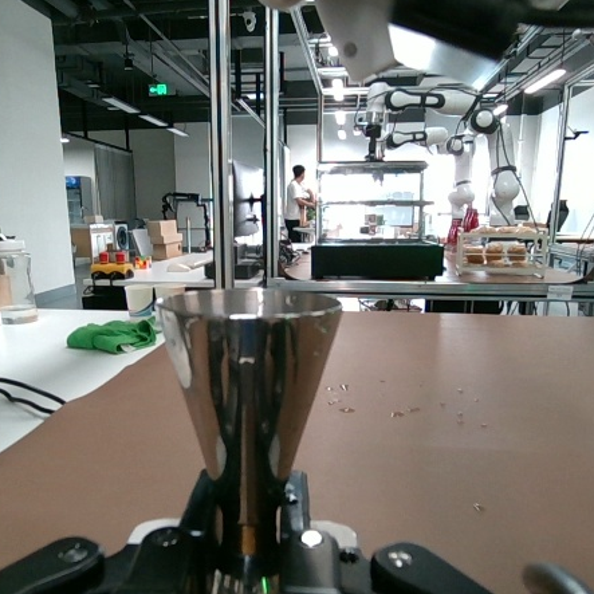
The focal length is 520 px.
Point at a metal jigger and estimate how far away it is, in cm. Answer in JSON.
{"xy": [248, 349], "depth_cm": 11.5}
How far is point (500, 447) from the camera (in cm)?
55.3
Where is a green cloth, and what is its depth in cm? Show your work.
Position in the image: (114, 337)
Edges: (67, 340), (154, 334)
Size in the image = √((154 − 67)² + (340 − 334)²) = 87 px
True size ≈ 16.6 cm
Depth = focal length × true size / size in the image = 520 × 16.6 / 87 = 99.2 cm
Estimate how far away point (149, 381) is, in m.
0.770
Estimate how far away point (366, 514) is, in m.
0.431
